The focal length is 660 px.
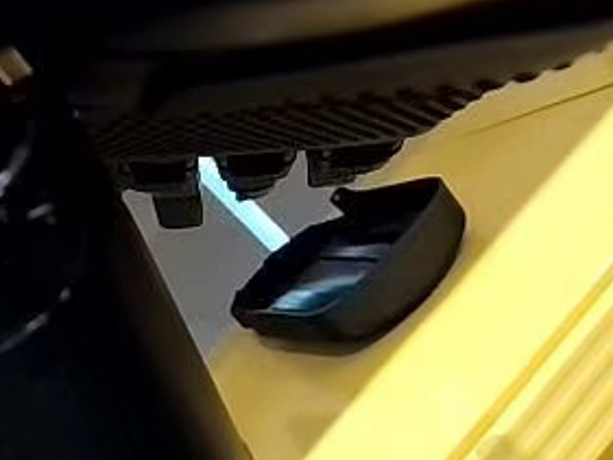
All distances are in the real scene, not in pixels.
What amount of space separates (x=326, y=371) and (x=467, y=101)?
1.318 ft

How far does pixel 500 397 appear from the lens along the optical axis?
0.326 m

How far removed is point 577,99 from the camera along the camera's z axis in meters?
0.521

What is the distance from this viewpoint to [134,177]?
0.095 meters

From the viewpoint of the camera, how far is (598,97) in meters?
0.498

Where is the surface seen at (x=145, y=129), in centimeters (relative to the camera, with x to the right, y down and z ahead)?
(-1.8, -1.1, 7.2)

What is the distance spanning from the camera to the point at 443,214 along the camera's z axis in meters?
0.470

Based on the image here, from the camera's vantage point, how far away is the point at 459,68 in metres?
0.070

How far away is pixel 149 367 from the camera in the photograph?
0.063 metres

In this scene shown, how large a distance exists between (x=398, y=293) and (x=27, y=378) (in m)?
0.395

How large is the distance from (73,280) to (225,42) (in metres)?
0.025

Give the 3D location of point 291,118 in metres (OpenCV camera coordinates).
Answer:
(-0.002, -0.012, 0.076)

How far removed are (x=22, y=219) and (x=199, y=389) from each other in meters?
0.028

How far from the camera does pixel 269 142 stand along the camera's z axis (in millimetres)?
81

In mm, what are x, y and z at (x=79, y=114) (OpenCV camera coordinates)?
(-23, -12, 65)

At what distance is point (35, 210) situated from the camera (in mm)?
55
